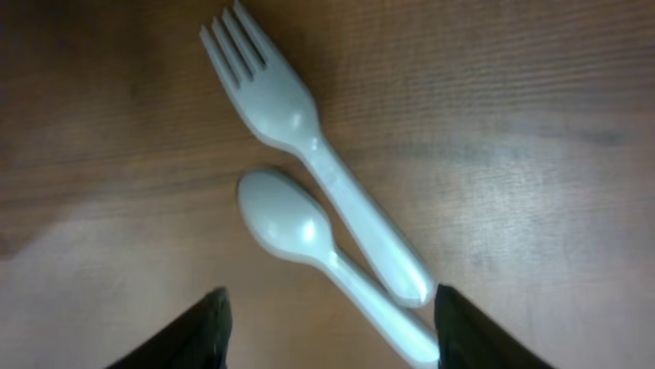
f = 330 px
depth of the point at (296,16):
12 cm.
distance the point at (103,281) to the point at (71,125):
10 cm.
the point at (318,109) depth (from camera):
14 cm.
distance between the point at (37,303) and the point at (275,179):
18 cm.
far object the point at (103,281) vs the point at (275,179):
The point at (103,281).
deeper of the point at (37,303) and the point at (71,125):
The point at (37,303).
